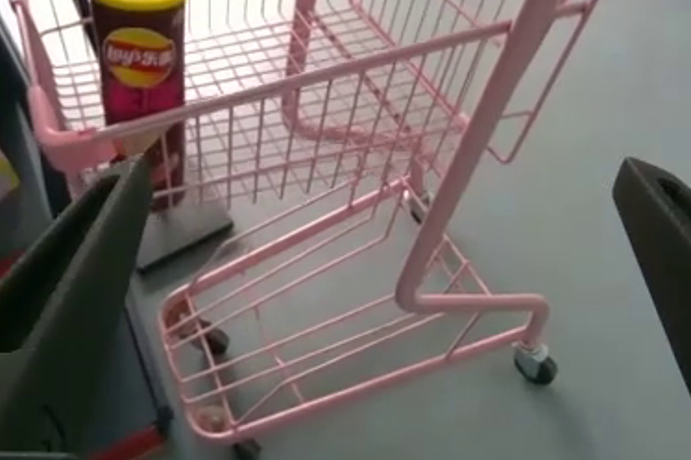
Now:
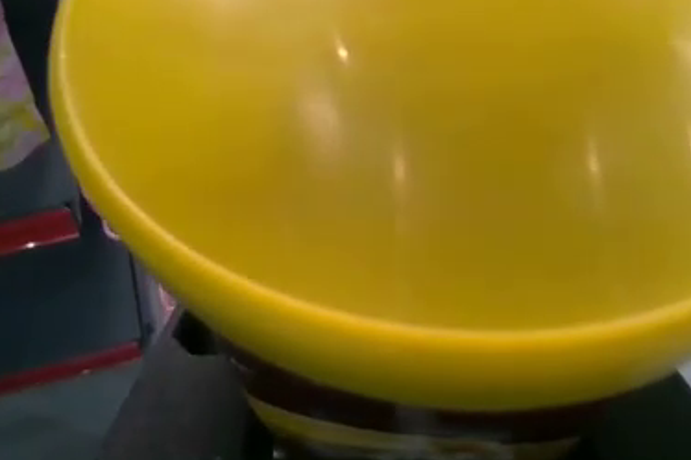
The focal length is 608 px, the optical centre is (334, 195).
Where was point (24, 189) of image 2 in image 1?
out of view
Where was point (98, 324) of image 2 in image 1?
[110, 414]
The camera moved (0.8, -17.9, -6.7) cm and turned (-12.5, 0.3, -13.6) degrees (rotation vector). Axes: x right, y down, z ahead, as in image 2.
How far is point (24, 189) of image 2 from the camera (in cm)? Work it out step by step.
In image 1: out of view, so can't triangulate
Depth by eye ≈ 70.1 cm
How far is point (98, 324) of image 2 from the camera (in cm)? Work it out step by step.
In image 1: (110, 414)
Lens distortion: small
With the camera's turn undone = (110, 414) rotated by (12.5, -0.3, 13.6) degrees = (88, 219)
Disparity in y = 219 − 324 = -105 px
Pixels from centre = 219 − 195 = 24 px
Depth = (focal length × move down − pixels from centre × move ahead) ÷ disparity = (608 × (-17.9) − 24 × (-6.7)) ÷ (-105) = (-10883.2 − (-160.8)) ÷ (-105) = -10722.4 ÷ (-105) = 102.1 cm
